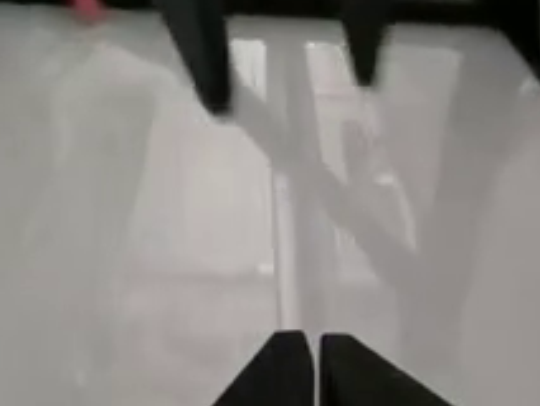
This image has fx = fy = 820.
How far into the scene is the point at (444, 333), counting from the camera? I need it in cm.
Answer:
28.1cm
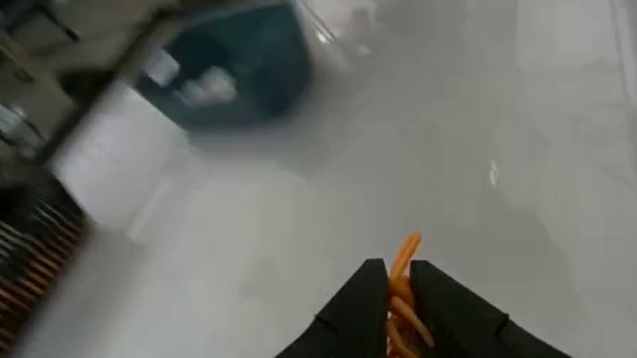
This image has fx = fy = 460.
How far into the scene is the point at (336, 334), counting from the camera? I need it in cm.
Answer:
6.8cm
